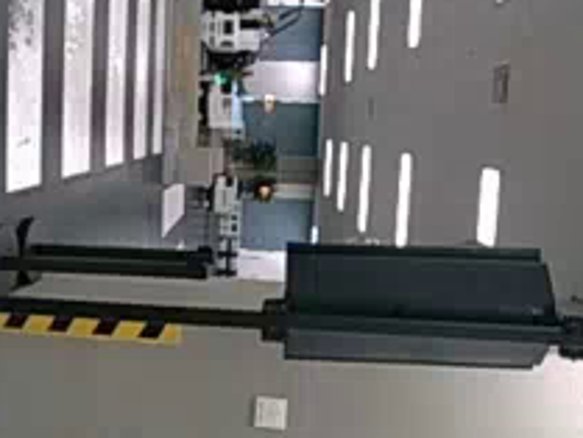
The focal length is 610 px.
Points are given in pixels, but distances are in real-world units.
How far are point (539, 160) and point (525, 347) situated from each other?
226.5 centimetres

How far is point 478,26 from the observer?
4.846 meters

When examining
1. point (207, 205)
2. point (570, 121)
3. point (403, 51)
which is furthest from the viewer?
point (207, 205)

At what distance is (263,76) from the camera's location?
11.408 m

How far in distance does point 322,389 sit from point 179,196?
6149 mm

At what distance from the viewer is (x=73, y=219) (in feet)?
11.397

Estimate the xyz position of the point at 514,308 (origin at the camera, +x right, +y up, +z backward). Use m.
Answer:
(0.586, -0.235, -1.742)

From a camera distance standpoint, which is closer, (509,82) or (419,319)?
(419,319)

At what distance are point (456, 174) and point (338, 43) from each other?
18.673ft

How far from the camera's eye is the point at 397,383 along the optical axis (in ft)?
8.220

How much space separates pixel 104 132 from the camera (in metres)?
3.995

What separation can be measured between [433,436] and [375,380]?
0.319 m

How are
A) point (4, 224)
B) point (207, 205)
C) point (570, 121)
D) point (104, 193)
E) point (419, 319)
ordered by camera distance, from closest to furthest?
point (419, 319), point (4, 224), point (570, 121), point (104, 193), point (207, 205)

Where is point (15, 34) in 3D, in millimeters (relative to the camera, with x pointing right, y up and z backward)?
(-1190, 797, -2420)

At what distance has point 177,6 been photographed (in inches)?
267.31

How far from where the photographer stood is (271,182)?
11688mm

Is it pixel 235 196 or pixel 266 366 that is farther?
pixel 235 196

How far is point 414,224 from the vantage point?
6.314 meters

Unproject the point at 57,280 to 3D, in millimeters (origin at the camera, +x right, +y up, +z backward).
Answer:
(-1128, -299, -2799)

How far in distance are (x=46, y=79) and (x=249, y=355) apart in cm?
166.9

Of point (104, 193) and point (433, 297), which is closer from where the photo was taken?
point (433, 297)

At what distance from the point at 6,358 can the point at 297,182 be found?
9.443 meters

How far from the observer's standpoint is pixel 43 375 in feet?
7.936
